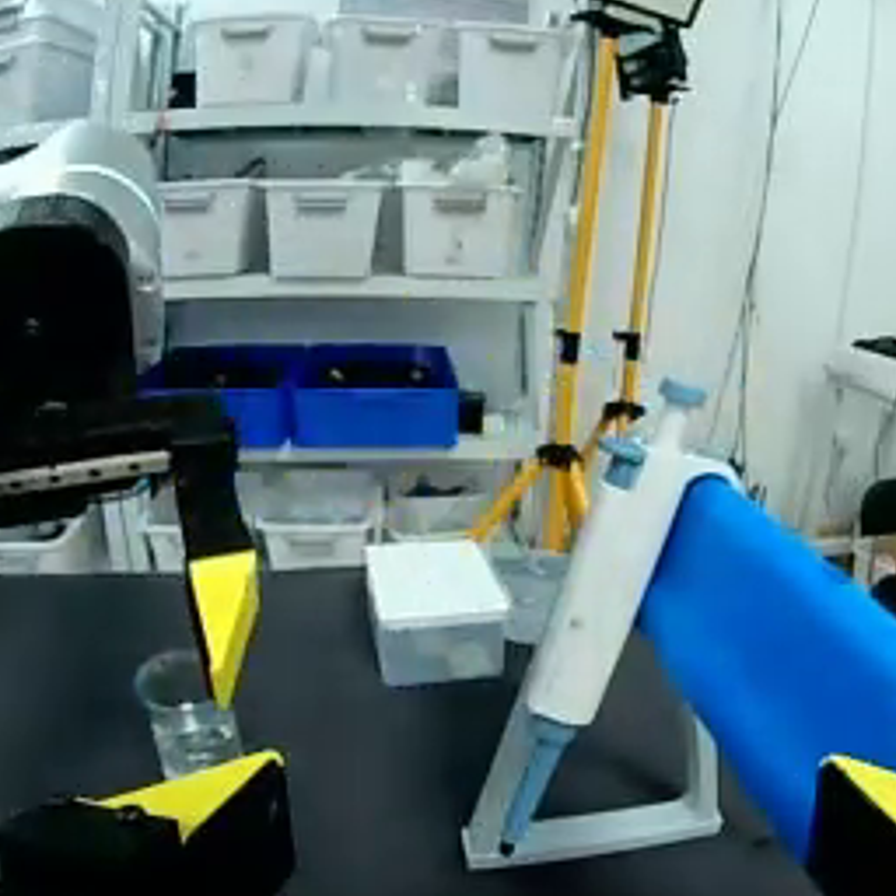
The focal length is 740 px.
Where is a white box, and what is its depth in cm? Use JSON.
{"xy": [442, 614], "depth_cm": 56.2}
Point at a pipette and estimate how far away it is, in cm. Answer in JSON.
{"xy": [568, 666], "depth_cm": 29.0}
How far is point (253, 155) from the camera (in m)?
1.856
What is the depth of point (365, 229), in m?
1.566
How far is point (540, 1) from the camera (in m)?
1.955
